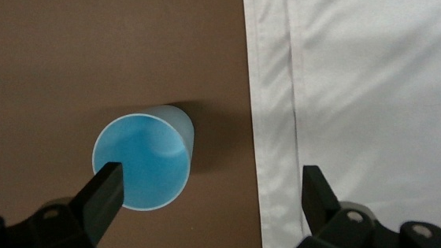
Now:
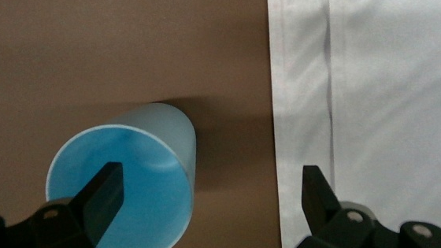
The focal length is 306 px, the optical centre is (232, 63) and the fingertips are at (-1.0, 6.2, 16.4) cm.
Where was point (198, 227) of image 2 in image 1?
[193, 202]
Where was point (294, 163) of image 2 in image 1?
[268, 150]
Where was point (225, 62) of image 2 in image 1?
[216, 74]
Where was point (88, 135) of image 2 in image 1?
[119, 122]
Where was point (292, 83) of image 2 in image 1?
[265, 89]
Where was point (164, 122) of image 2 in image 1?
[170, 116]
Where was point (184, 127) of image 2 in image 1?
[185, 123]
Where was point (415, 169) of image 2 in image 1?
[360, 155]
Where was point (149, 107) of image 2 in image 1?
[158, 107]
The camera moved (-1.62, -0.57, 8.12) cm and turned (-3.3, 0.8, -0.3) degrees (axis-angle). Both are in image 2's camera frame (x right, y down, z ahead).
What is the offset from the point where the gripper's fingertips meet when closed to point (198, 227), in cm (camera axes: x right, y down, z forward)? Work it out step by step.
In image 1: (193, 202)
Lens distortion: small
Corrected for the turn = (193, 202) rotated by (3.3, -0.8, 0.3) degrees = (189, 181)
Parallax in y = 181 - 227 = -46 px
Pixels from centre = 181 - 63 = 118 px
Depth = (focal length × move down - pixels from centre × move ahead) / parallax = (306 × (-0.57) - 118 × 8.12) / (-46) = (-174.42 - 958.16) / (-46) = -1132.58 / (-46) = 24.6 cm
Right of the camera ≈ -2.8 cm
Down from the camera ≈ 13.4 cm
From the fingertips = (right, down, depth) - fingertips = (-2.8, 13.4, 24.6) - (-1.0, 6.2, 16.4) = (-1.8, 7.2, 8.2) cm
Between the fingers? no
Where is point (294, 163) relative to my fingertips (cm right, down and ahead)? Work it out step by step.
In image 1: (268, 150)
Lens distortion: small
Corrected for the turn = (268, 150) rotated by (3.3, -0.8, 0.3) degrees = (263, 131)
Parallax in y = 131 - 163 = -32 px
Pixels from centre = 131 - 63 = 68 px
Depth = (focal length × move down - pixels from centre × move ahead) / parallax = (306 × (-0.57) - 68 × 8.12) / (-32) = (-174.42 - 552.16) / (-32) = -726.58 / (-32) = 22.7 cm
Right of the camera = (x - centre x) × depth / focal length = (294 - 232) × 22.7 / 306 = 4.6 cm
Down from the camera = (y - centre y) × depth / focal length = (163 - 63) × 22.7 / 306 = 7.4 cm
From the fingertips = (right, down, depth) - fingertips = (4.6, 7.4, 22.7) - (-1.0, 6.2, 16.4) = (5.6, 1.2, 6.3) cm
Between the fingers? no
